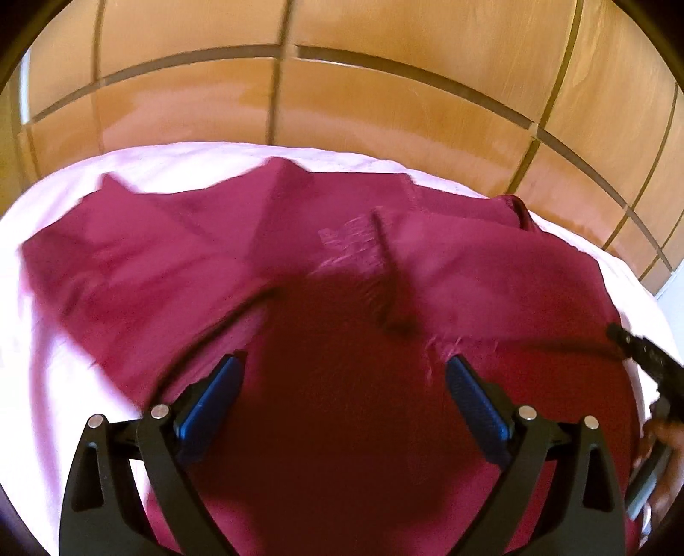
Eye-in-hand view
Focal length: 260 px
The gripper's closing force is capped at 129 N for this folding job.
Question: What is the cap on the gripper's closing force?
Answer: 129 N

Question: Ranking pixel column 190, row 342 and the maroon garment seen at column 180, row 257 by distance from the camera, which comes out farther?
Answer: The maroon garment seen at column 180, row 257

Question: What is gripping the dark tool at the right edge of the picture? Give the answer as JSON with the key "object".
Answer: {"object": "a hand"}

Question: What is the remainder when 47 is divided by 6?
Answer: 5

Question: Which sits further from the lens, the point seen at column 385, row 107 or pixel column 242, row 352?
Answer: The point seen at column 385, row 107

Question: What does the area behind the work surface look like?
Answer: glossy orange-brown panels with dark lines

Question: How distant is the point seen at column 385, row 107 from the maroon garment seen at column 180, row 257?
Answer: 322 mm

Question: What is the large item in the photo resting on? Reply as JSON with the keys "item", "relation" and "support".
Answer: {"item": "maroon garment", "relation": "on", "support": "pale, whitish surface"}

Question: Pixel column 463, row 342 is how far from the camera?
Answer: 149 mm

